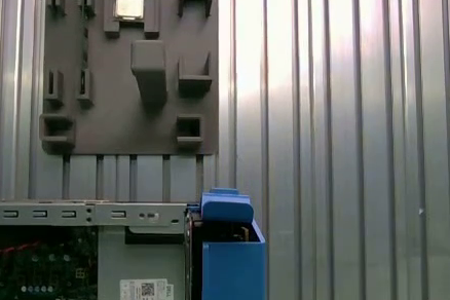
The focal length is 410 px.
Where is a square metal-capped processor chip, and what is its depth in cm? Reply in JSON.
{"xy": [129, 2], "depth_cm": 47.6}
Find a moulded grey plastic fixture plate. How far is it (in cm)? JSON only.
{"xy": [114, 125], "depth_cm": 47.8}
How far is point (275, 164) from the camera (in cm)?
49.1
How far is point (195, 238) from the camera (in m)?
0.138
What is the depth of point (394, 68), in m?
0.509
